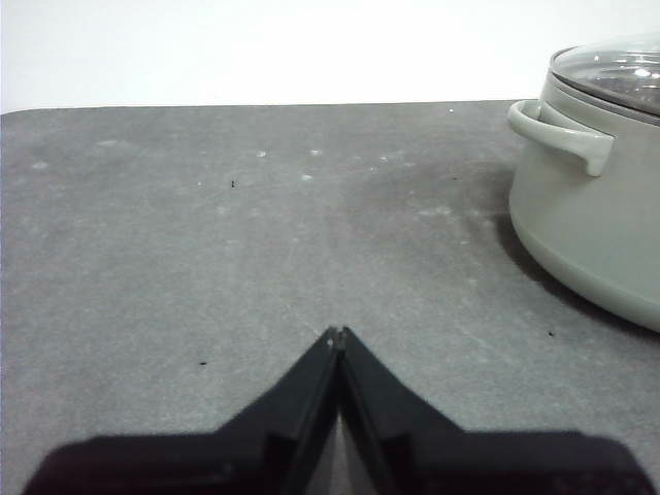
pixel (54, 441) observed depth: 23.0 cm.
